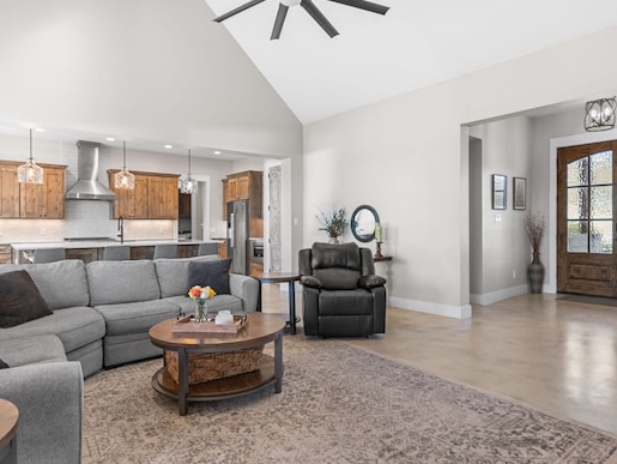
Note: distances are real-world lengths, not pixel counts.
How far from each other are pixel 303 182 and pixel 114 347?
480 cm

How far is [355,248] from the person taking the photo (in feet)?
16.4

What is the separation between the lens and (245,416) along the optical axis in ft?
8.44

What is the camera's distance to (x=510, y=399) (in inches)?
110

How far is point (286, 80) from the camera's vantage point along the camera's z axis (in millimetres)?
6760

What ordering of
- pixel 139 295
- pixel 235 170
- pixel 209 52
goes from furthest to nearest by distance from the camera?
pixel 235 170 > pixel 209 52 > pixel 139 295

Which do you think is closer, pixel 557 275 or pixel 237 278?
pixel 237 278

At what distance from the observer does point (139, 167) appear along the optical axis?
348 inches

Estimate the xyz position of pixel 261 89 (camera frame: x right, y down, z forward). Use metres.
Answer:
(-0.78, -2.37, 6.93)

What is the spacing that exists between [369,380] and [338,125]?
15.7 feet

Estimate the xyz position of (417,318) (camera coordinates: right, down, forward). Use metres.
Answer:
(1.41, 1.11, 5.32)

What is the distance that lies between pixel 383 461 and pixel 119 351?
7.99ft

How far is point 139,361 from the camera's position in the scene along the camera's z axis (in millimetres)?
3640

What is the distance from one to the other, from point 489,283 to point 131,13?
6.37 metres

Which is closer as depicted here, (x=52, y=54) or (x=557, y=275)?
(x=52, y=54)

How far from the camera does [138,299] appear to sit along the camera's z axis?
4045 mm

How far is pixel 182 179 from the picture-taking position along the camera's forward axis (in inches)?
280

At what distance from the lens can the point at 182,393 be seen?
2566 millimetres

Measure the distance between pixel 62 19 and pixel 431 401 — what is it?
5.75 metres

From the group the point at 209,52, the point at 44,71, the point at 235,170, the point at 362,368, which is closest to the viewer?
the point at 362,368

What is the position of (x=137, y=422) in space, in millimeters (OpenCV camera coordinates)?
(-1039, 1157, 2509)

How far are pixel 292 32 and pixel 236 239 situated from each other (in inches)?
196

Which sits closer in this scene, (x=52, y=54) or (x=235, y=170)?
(x=52, y=54)
